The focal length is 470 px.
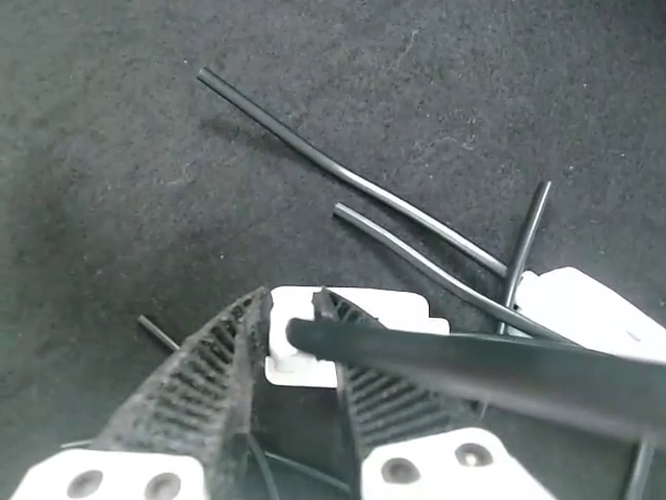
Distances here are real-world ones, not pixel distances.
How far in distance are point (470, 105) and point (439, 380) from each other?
0.122m

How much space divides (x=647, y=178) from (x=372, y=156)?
0.104 meters

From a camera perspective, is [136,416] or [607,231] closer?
[136,416]

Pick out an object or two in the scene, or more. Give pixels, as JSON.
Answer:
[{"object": "black cable", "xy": [479, 369]}, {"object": "white plug", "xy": [393, 306]}]

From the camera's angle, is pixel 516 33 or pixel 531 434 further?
pixel 516 33

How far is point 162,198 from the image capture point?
166 mm

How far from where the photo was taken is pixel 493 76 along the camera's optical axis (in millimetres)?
181

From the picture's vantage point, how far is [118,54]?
0.176 m

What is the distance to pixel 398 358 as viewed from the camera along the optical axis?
9.8cm

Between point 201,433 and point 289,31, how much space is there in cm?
15.0

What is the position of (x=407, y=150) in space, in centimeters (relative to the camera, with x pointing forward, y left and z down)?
(17.4, -3.0, -3.4)

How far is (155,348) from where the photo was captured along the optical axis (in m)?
0.157

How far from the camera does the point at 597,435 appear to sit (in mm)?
159

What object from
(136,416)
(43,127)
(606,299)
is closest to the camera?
(136,416)

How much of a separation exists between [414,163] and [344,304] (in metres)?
0.071

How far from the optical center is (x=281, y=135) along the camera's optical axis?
0.560 feet

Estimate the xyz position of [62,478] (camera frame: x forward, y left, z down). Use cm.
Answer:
(7.1, 4.0, 3.5)

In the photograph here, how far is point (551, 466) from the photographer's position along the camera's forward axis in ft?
0.514
